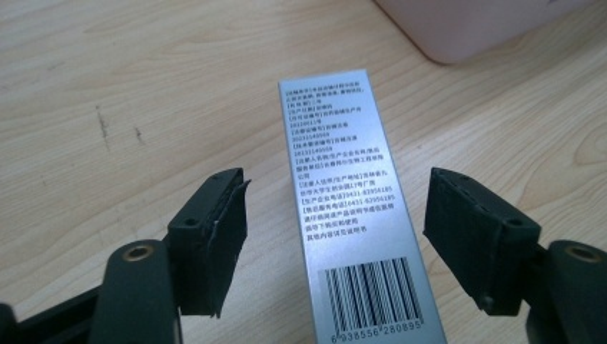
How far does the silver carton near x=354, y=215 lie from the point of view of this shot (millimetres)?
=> That's 100 millimetres.
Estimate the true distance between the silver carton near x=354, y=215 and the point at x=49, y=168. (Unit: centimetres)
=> About 21.1 centimetres, straight-line.
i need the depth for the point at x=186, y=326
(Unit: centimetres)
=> Approximately 16.3 centimetres.
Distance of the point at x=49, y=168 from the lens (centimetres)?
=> Estimated at 20.3 centimetres.
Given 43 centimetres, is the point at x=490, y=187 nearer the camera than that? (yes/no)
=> Yes.
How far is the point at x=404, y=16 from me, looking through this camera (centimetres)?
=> The depth is 24.2 centimetres.
